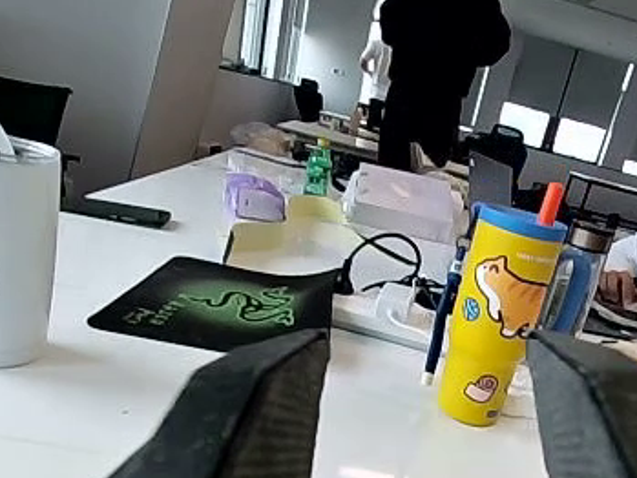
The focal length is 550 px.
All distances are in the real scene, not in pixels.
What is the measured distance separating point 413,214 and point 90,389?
0.913 metres

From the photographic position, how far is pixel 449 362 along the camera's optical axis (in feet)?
1.718

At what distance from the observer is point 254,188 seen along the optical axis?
45.73 inches

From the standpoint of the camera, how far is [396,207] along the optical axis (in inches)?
51.19

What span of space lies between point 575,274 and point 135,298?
1.619 ft

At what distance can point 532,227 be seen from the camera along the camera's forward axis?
0.467m

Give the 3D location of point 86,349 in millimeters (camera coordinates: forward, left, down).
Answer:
(546, 209, 104)

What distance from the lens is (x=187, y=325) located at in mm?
631

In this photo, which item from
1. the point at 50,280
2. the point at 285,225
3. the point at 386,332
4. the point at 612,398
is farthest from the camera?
the point at 285,225

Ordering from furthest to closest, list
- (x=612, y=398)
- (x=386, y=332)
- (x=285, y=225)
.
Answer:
1. (x=285, y=225)
2. (x=386, y=332)
3. (x=612, y=398)

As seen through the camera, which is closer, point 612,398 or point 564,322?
point 612,398

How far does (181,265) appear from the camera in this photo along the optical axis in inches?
32.10

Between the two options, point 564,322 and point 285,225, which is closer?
point 564,322

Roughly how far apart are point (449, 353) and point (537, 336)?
18.41 inches

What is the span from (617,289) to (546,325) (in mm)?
591

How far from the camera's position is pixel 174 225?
39.63 inches

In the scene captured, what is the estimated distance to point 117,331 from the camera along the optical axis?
1.952 ft

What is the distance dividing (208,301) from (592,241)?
532 mm

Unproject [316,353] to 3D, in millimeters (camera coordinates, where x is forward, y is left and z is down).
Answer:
(93, 0, 19)

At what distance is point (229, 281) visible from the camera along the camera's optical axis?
0.790m

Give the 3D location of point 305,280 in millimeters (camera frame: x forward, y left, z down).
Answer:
(816, 18, 61)
